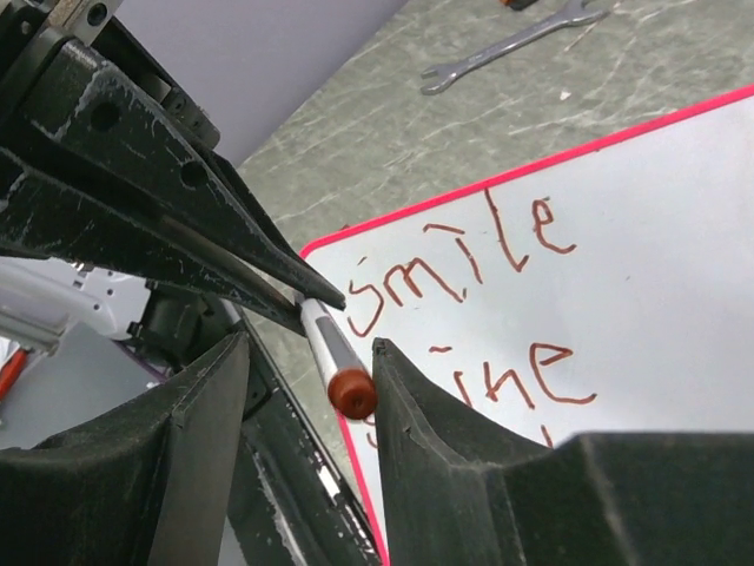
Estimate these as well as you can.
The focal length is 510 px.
<question>To push the whiteboard at (590, 289) off the farther of the photo's left and right edges, which side of it do I poke, right or left?</question>
<answer>right</answer>
<question>Would panning the wrist camera slightly right bring the whiteboard at (590, 289) nearer the image centre?</question>
<answer>yes</answer>
